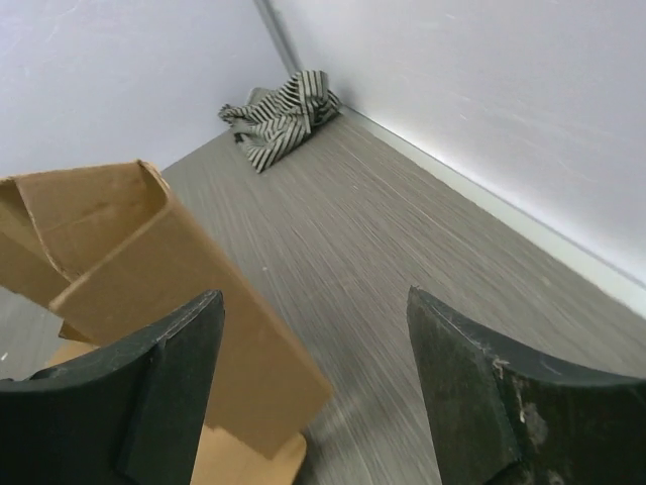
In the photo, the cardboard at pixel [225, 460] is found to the left of the gripper.
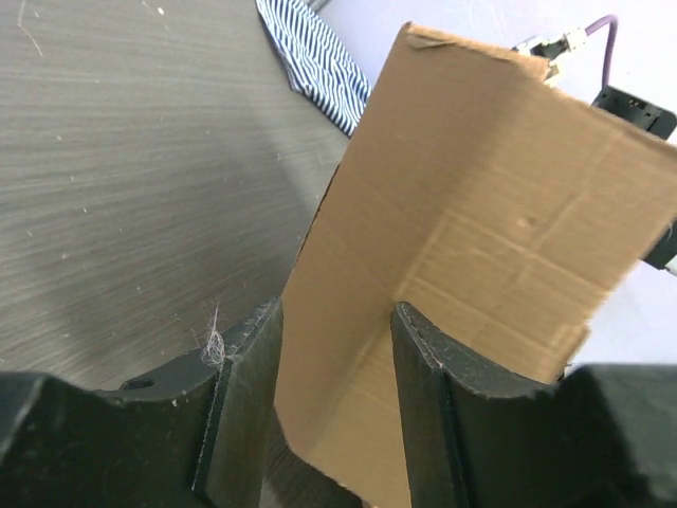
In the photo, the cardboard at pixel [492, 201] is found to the right of the gripper.
